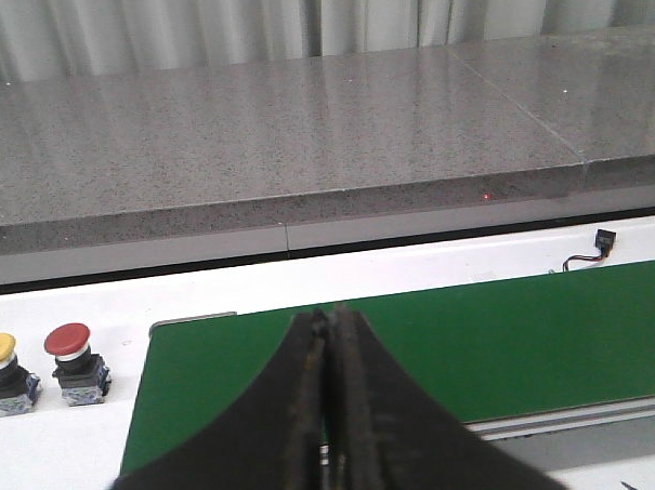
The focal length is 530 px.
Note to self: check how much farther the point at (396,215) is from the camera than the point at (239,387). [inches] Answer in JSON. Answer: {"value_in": 9.7}
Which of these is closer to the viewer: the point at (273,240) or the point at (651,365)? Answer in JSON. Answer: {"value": "point at (651,365)"}
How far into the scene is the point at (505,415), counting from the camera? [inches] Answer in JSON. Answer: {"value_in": 15.1}
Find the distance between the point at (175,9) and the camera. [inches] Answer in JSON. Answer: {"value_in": 43.2}
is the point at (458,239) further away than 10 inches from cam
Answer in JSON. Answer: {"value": true}
